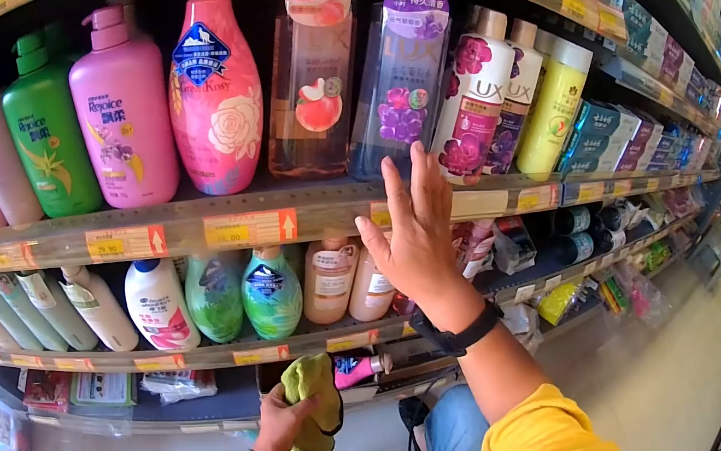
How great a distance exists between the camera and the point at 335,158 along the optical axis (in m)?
0.377

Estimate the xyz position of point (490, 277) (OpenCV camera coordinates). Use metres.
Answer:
(0.289, 0.114, 0.698)

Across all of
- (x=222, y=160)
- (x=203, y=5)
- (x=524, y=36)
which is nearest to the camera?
(x=203, y=5)

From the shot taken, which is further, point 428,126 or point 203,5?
point 428,126

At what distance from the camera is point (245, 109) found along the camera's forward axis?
0.269 meters

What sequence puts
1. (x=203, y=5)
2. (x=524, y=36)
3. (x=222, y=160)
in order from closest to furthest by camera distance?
(x=203, y=5), (x=222, y=160), (x=524, y=36)

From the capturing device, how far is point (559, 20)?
0.391 metres

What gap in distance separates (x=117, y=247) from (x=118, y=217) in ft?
0.107

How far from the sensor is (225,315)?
457 millimetres

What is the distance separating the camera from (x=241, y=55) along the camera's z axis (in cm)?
24.4

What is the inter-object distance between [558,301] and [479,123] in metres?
0.810

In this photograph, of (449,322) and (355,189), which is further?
(355,189)

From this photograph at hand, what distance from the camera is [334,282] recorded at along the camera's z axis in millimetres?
479

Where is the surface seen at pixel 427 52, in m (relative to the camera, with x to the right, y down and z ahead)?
(0.064, -0.155, 0.271)

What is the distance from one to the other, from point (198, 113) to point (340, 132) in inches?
6.16

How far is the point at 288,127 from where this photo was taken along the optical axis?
1.083ft

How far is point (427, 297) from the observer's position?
322 millimetres

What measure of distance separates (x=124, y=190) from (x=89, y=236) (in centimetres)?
6.8

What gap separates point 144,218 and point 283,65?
21.0cm

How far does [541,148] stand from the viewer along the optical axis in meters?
0.423

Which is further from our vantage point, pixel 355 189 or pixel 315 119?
pixel 355 189

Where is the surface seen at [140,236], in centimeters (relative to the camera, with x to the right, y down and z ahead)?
(-21.8, 1.2, 28.0)

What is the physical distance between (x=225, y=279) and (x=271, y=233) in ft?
0.483
